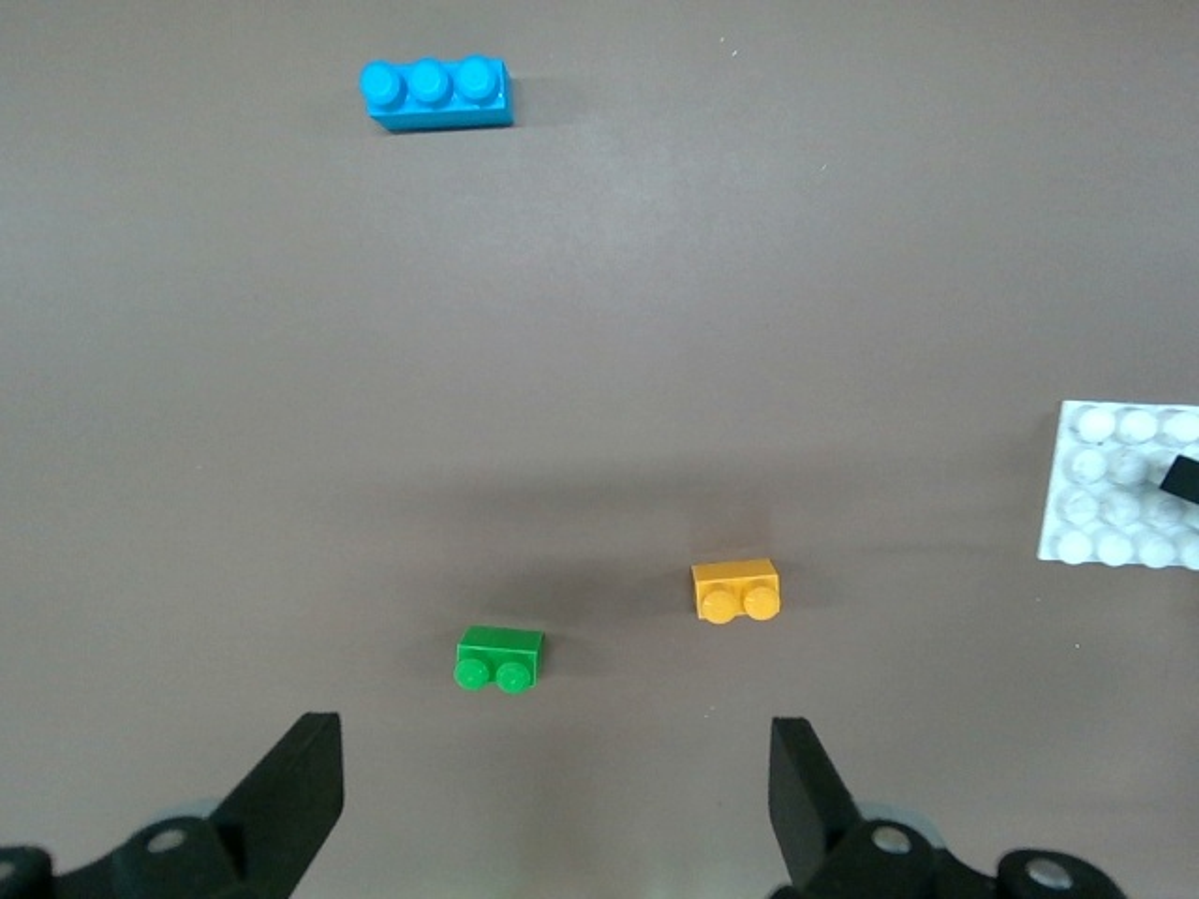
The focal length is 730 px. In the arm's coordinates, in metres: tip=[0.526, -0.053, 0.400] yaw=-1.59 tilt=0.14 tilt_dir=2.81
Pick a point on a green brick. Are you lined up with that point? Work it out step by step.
Green brick: at (499, 662)
Where the gripper would land: (614, 422)
Offset right in the picture ≈ -0.090 m
Offset up in the picture ≈ -0.179 m
Picture right, in the arm's axes = (cos(yaw), sin(yaw)) = (cos(-1.59), sin(-1.59)) = (-0.019, -1.000)
Picture up, in the arm's axes = (-sin(yaw), cos(yaw)) = (1.000, -0.019)
Move = offset right × picture right + offset up × picture up = -0.090 × (-0.019, -1.000) + (-0.179) × (1.000, -0.019) = (-0.177, 0.093) m
New position = tip + move = (0.526, -0.053) + (-0.177, 0.093) = (0.349, 0.040) m
Length of the move = √((-0.177)² + 0.093²) = 0.200 m
Lined up (within 0.02 m)? 0.200 ≥ 0.02, so no
